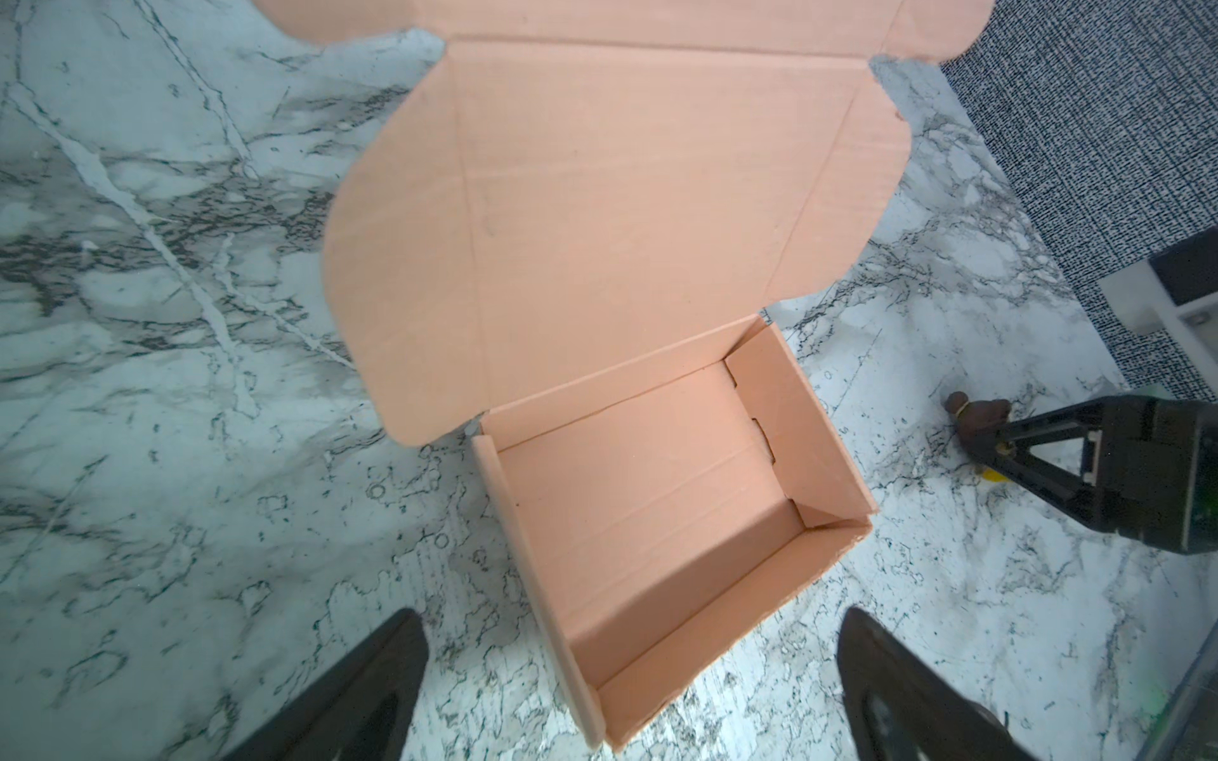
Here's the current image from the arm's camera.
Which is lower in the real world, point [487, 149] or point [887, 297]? point [887, 297]
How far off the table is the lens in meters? 0.190
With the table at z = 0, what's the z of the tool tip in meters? 0.090
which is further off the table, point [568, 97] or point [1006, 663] point [568, 97]
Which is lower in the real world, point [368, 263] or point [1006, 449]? point [1006, 449]
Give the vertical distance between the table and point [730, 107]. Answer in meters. 0.125
